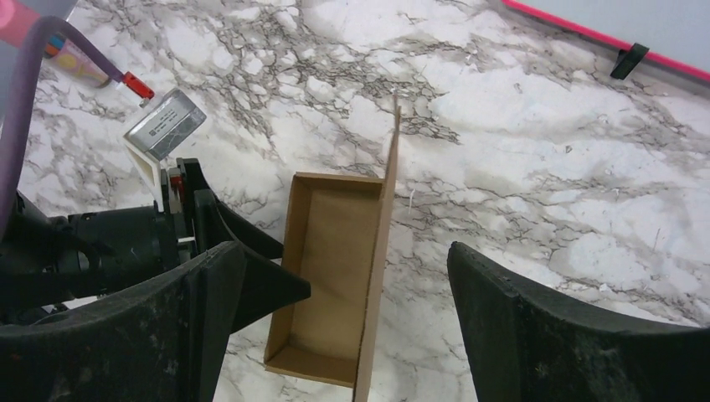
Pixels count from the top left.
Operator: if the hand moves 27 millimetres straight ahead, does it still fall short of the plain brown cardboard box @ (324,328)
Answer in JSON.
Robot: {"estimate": true}
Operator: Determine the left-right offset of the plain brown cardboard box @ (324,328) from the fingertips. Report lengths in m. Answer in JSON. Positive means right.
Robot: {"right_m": -0.028}
